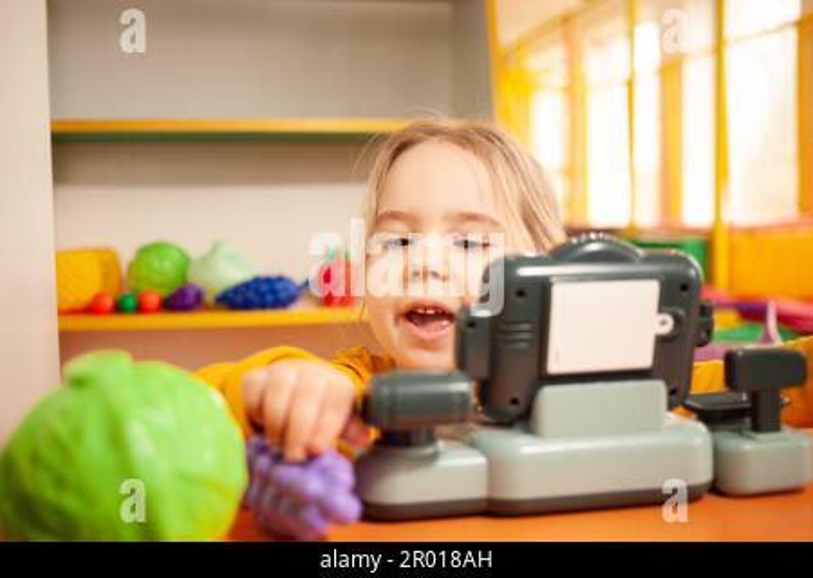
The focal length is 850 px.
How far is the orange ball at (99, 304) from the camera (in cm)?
206.6
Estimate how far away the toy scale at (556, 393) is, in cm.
49.5
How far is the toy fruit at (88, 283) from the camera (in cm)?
207.4
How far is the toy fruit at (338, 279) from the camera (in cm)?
217.2
